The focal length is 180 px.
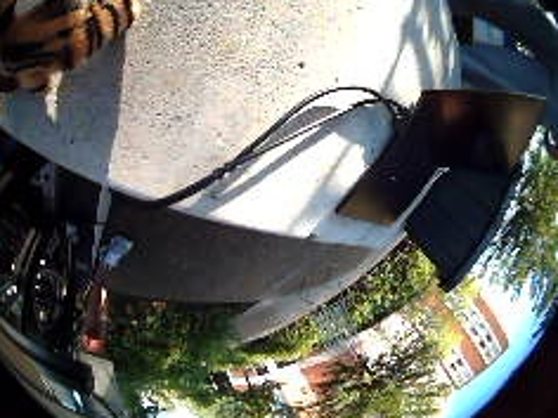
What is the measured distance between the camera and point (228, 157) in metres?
0.15

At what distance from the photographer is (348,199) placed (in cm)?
27.9

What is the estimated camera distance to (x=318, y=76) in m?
0.13

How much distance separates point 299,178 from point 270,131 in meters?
0.09

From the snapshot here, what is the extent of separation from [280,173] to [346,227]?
255 mm

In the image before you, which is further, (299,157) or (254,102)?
(299,157)

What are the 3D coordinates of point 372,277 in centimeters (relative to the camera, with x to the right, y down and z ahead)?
(201.8, 157.7, 370.2)

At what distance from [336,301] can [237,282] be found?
3.25 m

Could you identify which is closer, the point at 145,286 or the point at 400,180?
the point at 400,180

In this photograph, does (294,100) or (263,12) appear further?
(294,100)

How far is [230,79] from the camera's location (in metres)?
0.10

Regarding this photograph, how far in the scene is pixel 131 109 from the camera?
9.0cm

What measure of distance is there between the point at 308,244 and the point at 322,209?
125.6 centimetres

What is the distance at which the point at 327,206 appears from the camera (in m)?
0.29

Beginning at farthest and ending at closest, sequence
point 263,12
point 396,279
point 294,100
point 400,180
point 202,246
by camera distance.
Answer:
point 396,279 > point 202,246 > point 400,180 > point 294,100 > point 263,12

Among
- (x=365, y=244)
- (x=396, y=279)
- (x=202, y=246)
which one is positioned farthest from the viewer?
(x=396, y=279)

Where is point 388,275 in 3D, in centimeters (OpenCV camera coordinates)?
(231.1, 151.5, 349.9)

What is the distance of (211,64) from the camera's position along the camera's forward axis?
0.09 m

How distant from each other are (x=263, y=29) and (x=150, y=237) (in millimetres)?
1021

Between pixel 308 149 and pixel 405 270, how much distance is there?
14.111 ft

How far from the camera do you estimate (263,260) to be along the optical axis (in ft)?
4.57

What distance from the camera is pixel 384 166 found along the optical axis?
0.26m

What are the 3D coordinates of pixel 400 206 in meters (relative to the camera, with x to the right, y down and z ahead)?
(0.328, 0.011, 0.441)
